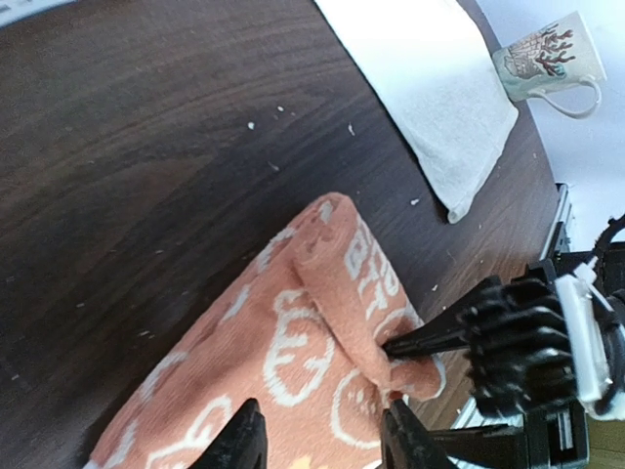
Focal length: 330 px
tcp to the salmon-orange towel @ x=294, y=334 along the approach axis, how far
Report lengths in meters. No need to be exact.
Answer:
0.05 meters in the pointing direction.
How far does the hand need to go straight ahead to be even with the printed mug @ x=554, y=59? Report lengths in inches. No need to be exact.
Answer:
Around 11 inches forward.
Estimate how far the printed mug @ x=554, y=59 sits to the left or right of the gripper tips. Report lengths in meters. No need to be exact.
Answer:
0.27 meters right, more or less.
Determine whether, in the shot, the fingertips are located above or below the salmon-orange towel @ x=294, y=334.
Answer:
The fingertips appear below the salmon-orange towel @ x=294, y=334 in the shot.
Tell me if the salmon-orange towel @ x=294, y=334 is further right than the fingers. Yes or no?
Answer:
no
